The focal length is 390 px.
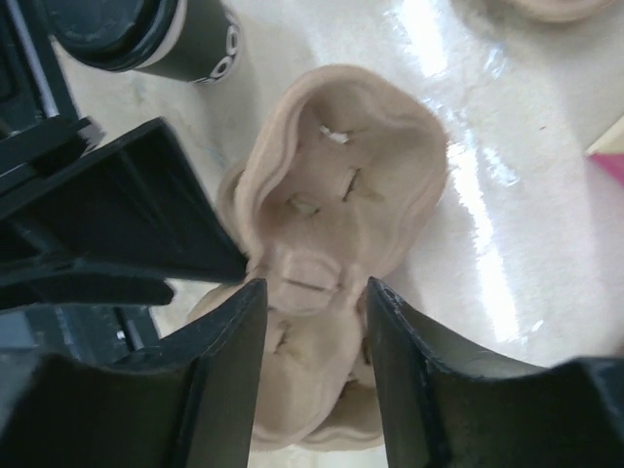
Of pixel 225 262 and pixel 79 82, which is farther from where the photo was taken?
pixel 79 82

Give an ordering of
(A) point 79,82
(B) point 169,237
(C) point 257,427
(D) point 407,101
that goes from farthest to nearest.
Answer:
(A) point 79,82 > (C) point 257,427 > (D) point 407,101 > (B) point 169,237

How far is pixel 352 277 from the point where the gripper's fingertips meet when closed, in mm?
72

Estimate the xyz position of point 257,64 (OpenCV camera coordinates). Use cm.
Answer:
(-4.9, -13.8, 30.1)

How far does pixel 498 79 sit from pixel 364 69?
138 mm

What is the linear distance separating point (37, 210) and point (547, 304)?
0.303 metres

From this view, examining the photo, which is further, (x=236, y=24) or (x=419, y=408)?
(x=236, y=24)

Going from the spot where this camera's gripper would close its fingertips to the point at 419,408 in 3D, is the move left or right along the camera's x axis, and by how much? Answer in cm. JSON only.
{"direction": "right", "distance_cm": 2.0}

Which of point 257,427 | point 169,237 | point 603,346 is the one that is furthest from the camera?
point 603,346

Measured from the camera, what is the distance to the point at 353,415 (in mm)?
275

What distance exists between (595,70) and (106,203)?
292mm

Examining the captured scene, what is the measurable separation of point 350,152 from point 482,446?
0.589 feet

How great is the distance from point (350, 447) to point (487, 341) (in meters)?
0.128

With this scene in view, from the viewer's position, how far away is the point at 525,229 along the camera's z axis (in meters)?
0.270

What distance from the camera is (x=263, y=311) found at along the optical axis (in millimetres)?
141

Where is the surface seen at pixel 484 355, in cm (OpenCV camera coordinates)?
(3.2, 2.3, 7.5)

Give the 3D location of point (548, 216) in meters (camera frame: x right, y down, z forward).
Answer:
(0.159, -0.016, 0.265)

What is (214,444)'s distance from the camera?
3.03 inches

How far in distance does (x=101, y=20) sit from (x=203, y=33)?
0.197ft

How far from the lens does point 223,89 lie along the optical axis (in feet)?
1.025

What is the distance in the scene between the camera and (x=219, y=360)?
0.081 meters

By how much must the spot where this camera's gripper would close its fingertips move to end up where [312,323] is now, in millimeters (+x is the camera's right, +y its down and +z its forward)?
(-3, 33, 84)

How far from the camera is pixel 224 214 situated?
0.264 m

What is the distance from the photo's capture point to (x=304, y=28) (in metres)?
0.287

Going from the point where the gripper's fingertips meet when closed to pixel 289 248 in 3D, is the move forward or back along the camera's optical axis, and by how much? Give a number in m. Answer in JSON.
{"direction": "forward", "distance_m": 0.043}

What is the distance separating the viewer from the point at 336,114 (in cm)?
19.2

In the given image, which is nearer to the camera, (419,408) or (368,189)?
(419,408)
